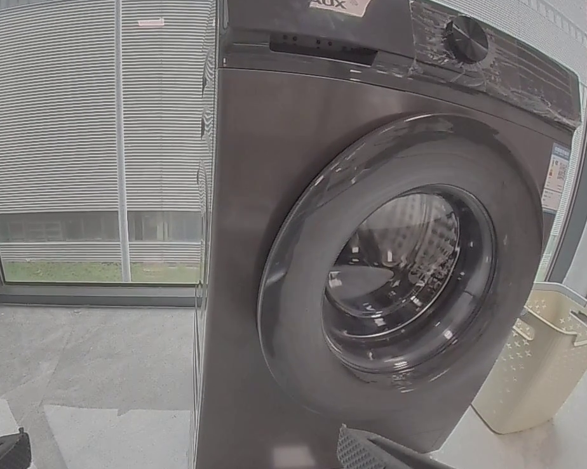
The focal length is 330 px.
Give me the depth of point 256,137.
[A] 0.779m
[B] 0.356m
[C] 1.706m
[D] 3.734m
[B]
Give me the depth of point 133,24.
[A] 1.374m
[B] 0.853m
[B]
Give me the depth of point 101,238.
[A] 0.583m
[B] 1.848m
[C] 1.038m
[C]
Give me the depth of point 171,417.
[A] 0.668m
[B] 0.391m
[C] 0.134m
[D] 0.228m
[A]
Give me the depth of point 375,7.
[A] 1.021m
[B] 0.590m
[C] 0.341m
[C]
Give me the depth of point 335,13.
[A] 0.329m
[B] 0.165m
[A]
